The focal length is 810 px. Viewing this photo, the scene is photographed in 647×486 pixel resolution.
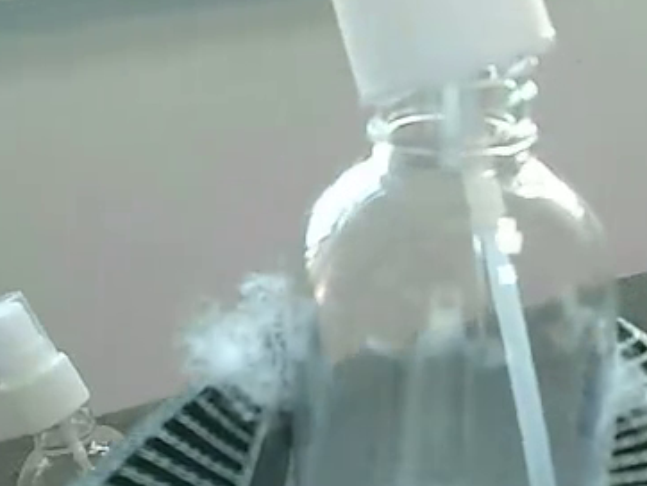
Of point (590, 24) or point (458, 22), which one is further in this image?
point (590, 24)

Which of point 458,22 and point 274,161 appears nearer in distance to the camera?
point 458,22

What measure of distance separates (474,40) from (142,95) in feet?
1.212

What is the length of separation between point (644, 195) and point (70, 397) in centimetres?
39.9

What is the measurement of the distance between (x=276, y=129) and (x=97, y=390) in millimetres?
184

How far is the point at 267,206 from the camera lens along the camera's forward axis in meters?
0.470

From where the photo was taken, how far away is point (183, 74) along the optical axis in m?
0.439

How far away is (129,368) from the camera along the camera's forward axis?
1.573 feet

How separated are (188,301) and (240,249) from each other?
0.140 ft

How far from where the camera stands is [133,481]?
0.321ft

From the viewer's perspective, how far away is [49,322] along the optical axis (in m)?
0.462

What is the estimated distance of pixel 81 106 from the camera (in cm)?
43.3

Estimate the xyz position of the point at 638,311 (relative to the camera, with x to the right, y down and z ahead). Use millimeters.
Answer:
(190, 41, 480)

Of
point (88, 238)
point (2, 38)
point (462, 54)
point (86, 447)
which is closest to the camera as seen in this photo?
point (462, 54)

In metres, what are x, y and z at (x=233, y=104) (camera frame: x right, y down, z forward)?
(-0.050, -0.077, 0.449)

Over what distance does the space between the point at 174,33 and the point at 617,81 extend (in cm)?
27.1

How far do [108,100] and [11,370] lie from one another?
0.217 m

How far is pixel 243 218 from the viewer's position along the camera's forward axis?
469 millimetres

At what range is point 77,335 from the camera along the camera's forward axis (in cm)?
46.8

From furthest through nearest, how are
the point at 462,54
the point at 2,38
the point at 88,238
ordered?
the point at 88,238 > the point at 2,38 > the point at 462,54

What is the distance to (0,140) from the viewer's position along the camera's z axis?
0.430 m

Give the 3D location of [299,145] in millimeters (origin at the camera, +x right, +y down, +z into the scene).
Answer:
(-14, -56, 464)

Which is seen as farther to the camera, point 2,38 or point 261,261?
point 261,261
